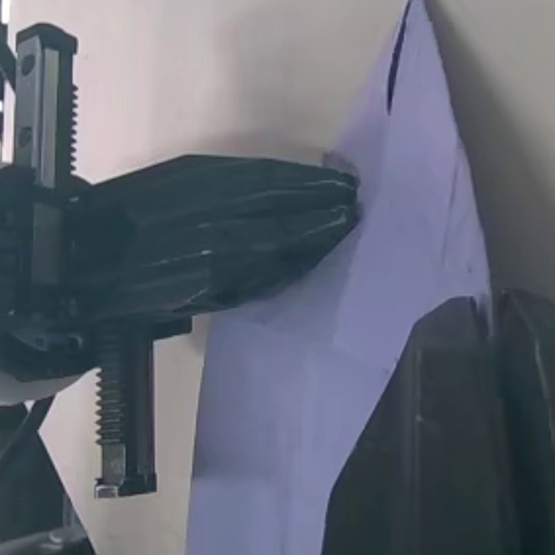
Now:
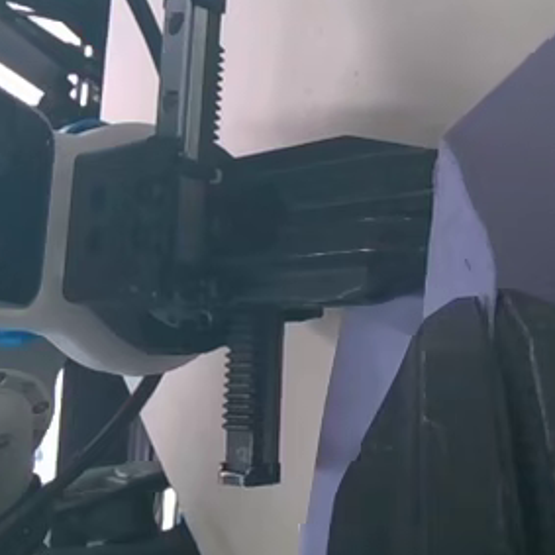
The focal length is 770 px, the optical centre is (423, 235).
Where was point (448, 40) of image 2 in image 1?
[290, 62]
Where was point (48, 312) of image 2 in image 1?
out of view
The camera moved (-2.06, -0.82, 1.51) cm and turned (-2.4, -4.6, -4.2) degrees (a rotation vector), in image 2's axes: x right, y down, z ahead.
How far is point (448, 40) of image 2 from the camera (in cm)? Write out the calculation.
In image 1: (290, 62)
Lens distortion: small
With the camera's turn undone = (290, 62) rotated by (2.4, 4.6, 4.2) degrees = (366, 23)
Disparity in x = 366 - 448 = -82 px
Pixels from centre = 366 - 423 = -57 px
Depth = (focal length · move right - pixels from centre · move ahead) / disparity = (770 · (-2.06) - (-57) · 1.51) / (-82) = (-1586.2 - (-86.07)) / (-82) = -1500.13 / (-82) = 18.3 cm
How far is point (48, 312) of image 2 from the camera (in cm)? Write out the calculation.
In image 1: out of view, so can't triangulate
Estimated depth ≈ 16.1 cm
